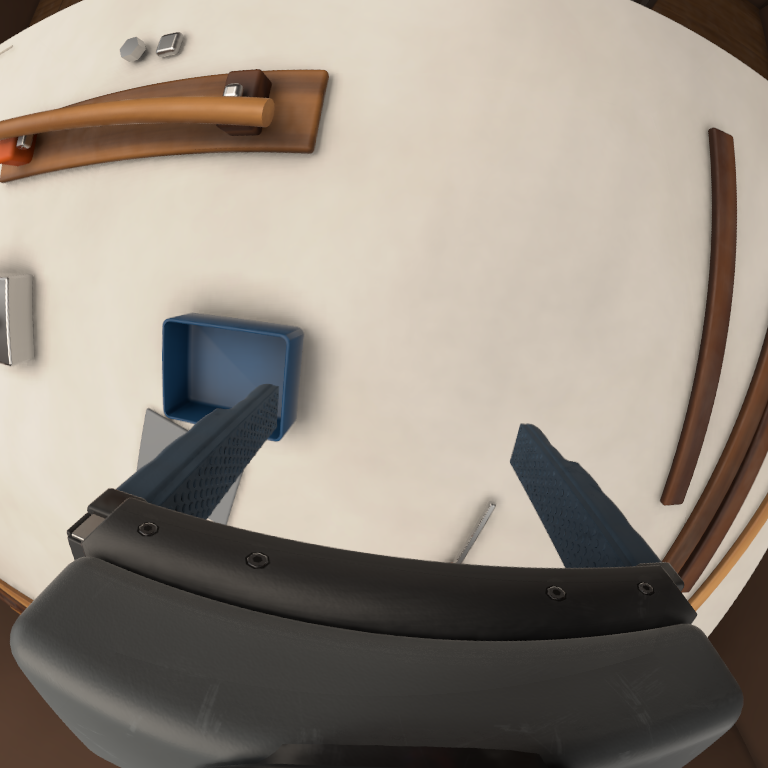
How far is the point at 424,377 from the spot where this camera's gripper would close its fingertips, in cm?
17.4

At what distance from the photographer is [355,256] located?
0.349m

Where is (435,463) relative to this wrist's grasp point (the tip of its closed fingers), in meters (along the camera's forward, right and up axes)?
(0.193, 0.046, -0.059)

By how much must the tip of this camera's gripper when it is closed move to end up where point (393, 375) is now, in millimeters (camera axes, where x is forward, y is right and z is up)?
(171, 2, 30)

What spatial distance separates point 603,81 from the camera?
0.908ft

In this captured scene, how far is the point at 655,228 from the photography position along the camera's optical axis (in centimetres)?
31.6

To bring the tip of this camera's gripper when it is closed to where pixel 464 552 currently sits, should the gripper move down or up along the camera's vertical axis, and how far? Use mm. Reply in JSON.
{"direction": "down", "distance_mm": 168}

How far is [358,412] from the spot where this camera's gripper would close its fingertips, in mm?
186

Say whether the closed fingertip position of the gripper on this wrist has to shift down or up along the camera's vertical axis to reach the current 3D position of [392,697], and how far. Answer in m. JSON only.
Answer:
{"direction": "down", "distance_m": 0.020}

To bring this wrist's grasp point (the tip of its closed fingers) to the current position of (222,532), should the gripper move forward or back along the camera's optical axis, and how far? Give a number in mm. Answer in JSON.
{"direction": "back", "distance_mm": 135}

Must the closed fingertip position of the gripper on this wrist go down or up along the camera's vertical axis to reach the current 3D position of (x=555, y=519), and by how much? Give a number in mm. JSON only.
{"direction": "down", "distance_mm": 31}

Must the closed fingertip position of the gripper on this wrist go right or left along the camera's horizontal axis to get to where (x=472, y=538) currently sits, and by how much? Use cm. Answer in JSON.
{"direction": "right", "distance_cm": 9.0}

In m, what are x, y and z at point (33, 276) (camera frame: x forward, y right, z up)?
(0.374, -0.473, 0.145)

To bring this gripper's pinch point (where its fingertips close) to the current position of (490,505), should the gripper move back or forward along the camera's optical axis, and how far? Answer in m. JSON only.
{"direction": "forward", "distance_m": 0.189}

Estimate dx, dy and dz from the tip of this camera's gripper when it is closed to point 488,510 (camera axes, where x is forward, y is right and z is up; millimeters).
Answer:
(190, 104, -112)

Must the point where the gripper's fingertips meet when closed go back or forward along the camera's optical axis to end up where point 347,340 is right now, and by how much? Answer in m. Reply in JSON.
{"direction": "forward", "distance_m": 0.164}

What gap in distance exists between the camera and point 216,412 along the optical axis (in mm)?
155

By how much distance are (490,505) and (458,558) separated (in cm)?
7.9

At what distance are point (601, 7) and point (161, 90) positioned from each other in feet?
1.602
